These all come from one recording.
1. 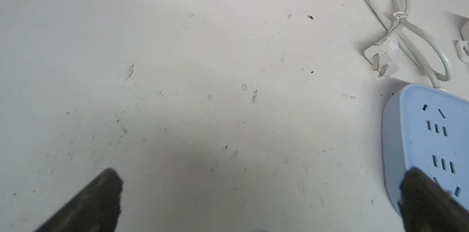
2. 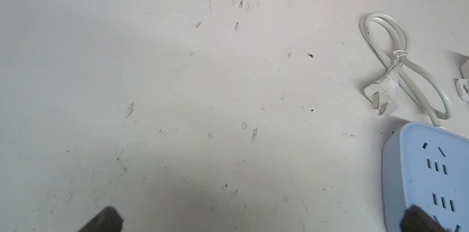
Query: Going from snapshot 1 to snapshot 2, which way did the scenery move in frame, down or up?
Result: down
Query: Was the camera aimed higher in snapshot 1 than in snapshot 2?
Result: no
